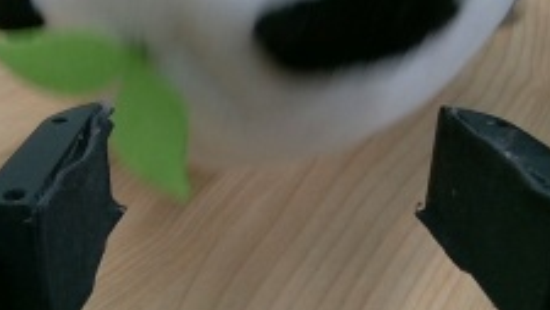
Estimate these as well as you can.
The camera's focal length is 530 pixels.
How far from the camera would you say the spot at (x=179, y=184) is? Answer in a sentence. From the lens, the spot at (x=179, y=184) is about 155 mm away.
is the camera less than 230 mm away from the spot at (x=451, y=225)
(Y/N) Y
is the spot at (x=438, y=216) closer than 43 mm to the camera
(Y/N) N
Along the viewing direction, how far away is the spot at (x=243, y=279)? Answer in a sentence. The range from the camera to the spot at (x=243, y=279) is 189 mm.
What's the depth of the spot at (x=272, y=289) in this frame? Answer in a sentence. As far as I can tell, the spot at (x=272, y=289) is 190 mm from the camera.
